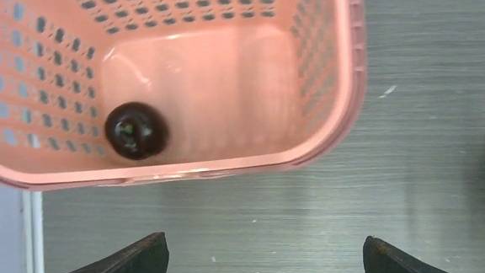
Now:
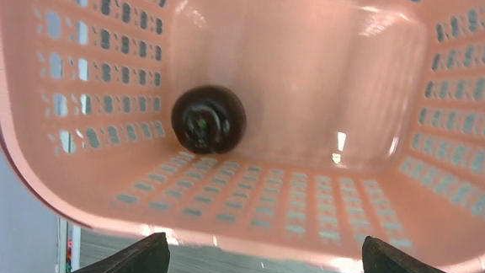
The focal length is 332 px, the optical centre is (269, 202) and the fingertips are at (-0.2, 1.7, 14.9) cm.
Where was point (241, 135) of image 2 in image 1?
[166, 137]
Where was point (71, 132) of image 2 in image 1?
[13, 132]
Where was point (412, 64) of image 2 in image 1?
[287, 60]
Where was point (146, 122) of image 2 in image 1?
[87, 142]
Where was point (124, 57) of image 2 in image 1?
[59, 89]
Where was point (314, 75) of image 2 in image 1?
[217, 84]
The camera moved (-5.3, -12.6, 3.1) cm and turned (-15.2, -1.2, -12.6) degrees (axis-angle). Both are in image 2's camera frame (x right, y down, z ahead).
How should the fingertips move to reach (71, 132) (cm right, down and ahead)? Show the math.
In image 1: (13, 132)
Lens distortion: small
Corrected for the turn = (13, 132) rotated by (15.2, 1.2, 12.6) degrees = (27, -28)
Parallax in y = -28 - 132 = -160 px
Pixels from centre = -28 - 202 = -230 px
Depth = (focal length · move down - pixels from centre · move ahead) / parallax = (332 · (-12.6) - (-230) · 3.1) / (-160) = (-4183.2 - (-713)) / (-160) = -3470.2 / (-160) = 21.7 cm
Right of the camera ≈ -13.2 cm
Down from the camera ≈ -4.6 cm
Offset = (right, down, depth) - fingertips = (-13.2, -4.6, 21.7) - (-0.2, 1.7, 14.9) = (-13.0, -6.3, 6.8) cm
Between the fingers? no
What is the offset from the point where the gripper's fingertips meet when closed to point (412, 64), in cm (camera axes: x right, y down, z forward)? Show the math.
In image 1: (287, 60)
Lens distortion: small
Corrected for the turn = (287, 60) rotated by (15.2, 1.2, 12.6) degrees = (344, -50)
Parallax in y = -50 - 64 = -114 px
Pixels from centre = -50 - 202 = -252 px
Depth = (focal length · move down - pixels from centre · move ahead) / parallax = (332 · (-12.6) - (-252) · 3.1) / (-114) = (-4183.2 - (-781.2)) / (-114) = -3402 / (-114) = 29.8 cm
Right of the camera ≈ 13.0 cm
Down from the camera ≈ -12.6 cm
Offset = (right, down, depth) - fingertips = (13.0, -12.6, 29.8) - (-0.2, 1.7, 14.9) = (13.2, -14.3, 14.9) cm
Between the fingers? no
